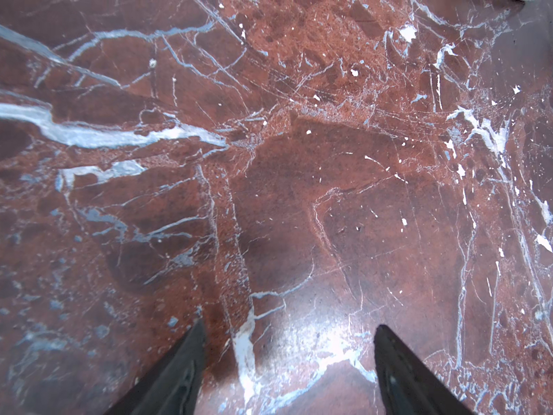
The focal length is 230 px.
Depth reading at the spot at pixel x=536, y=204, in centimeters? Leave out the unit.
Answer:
23.1
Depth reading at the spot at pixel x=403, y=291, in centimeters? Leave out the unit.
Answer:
16.8
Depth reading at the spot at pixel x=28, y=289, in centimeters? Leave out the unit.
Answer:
10.9
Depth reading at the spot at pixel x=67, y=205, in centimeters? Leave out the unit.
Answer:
11.6
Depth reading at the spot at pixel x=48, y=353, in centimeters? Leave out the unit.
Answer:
10.8
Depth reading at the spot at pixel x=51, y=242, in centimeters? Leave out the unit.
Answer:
11.3
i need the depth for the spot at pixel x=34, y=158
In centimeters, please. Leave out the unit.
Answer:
11.5
